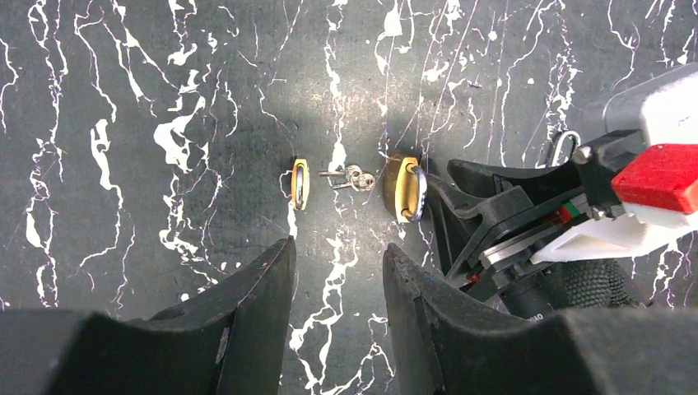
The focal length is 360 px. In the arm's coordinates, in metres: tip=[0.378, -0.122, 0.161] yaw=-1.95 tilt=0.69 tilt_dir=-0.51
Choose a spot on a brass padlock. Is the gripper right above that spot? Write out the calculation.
Brass padlock: pixel (406, 176)
Spot straight below the gripper: (320, 188)
Gap right in the picture ≈ 0.059 m
Gap up in the picture ≈ 0.014 m
Picture right, in the arm's axes = (cos(yaw), sin(yaw)) = (cos(-1.95), sin(-1.95)) = (-0.370, -0.929)
Picture up, in the arm's axes = (-sin(yaw), cos(yaw)) = (0.929, -0.370)
Move = gap right · picture right + gap up · picture up = 0.059 · (-0.370, -0.929) + 0.014 · (0.929, -0.370) = (-0.009, -0.060) m
New position = tip + move = (0.378, -0.122) + (-0.009, -0.060) = (0.369, -0.182) m
Distance to move = √((-0.009)² + (-0.060)²) = 0.061 m
Lined up (within 0.02 m)? 0.061 ≥ 0.02, so no
